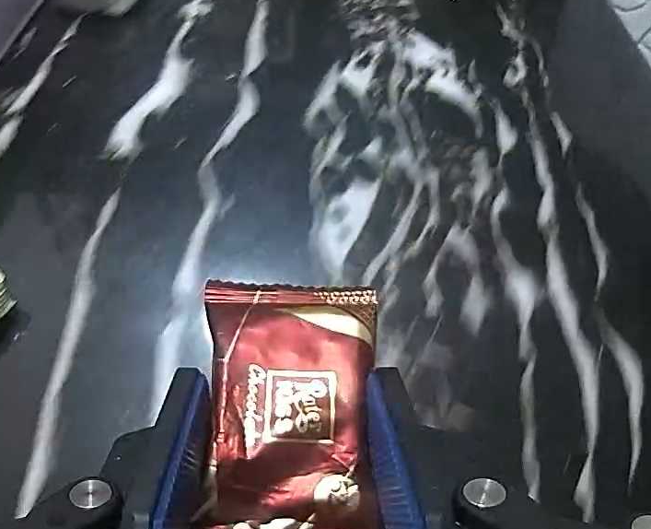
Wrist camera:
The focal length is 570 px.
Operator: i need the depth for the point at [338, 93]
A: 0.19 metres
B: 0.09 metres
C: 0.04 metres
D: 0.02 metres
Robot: A
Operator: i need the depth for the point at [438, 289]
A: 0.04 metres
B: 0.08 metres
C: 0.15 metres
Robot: C
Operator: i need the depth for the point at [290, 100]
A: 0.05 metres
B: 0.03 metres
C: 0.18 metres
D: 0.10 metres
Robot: C
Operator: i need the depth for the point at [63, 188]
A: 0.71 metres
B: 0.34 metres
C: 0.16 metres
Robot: C
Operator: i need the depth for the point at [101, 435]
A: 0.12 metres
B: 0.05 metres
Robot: A
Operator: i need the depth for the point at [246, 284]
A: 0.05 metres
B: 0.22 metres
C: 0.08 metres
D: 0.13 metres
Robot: D
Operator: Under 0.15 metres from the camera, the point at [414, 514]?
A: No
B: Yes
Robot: B
